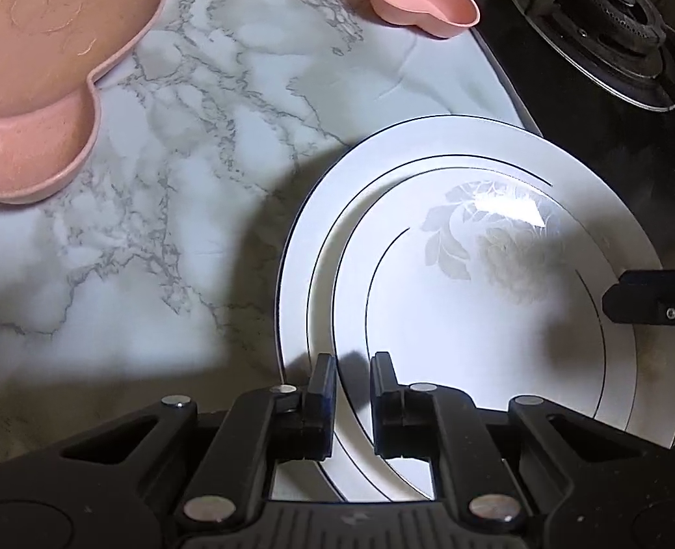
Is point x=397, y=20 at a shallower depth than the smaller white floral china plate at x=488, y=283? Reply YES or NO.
NO
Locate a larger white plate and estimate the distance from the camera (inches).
x=303, y=264, 6.8 in
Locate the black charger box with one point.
No black charger box in view
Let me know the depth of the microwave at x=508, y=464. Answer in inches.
No microwave visible
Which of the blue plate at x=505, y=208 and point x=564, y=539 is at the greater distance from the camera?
Not in view
